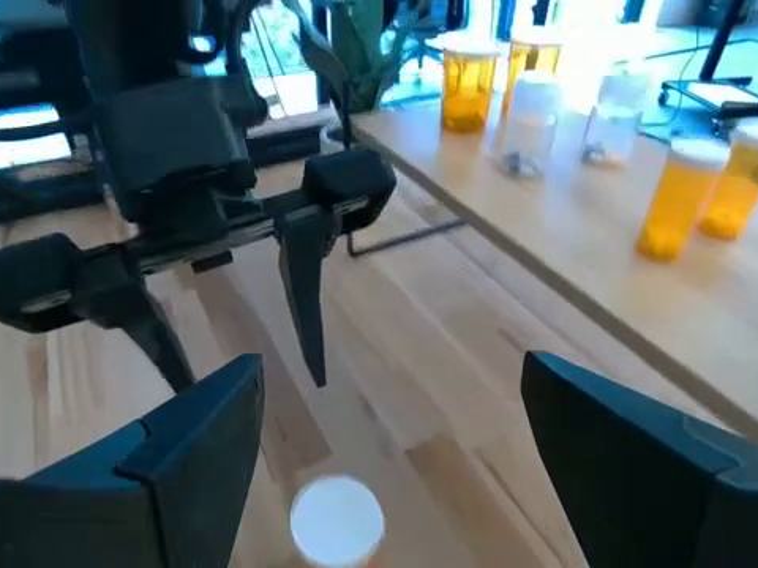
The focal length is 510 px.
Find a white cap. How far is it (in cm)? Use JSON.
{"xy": [338, 521], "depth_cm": 24.9}
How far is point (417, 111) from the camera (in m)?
0.47
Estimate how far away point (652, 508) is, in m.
0.07
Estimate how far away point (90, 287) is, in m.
0.21
